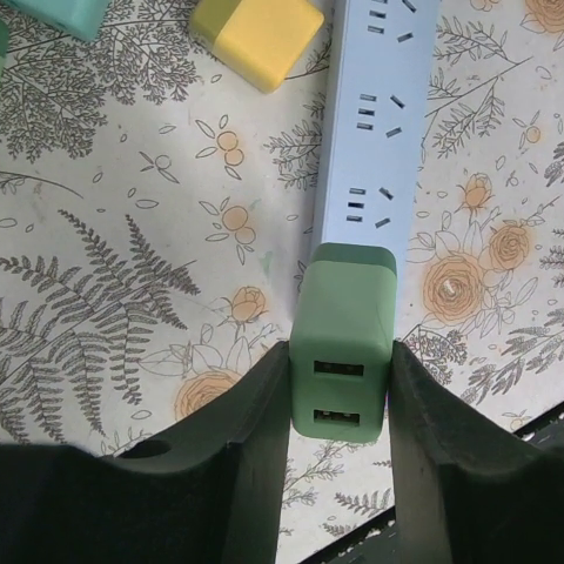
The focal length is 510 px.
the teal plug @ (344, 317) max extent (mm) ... 56
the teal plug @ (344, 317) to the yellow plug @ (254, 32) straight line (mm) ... 147
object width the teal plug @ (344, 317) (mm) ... 25
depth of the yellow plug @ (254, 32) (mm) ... 210
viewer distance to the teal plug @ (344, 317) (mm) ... 128
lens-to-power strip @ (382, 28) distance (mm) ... 224
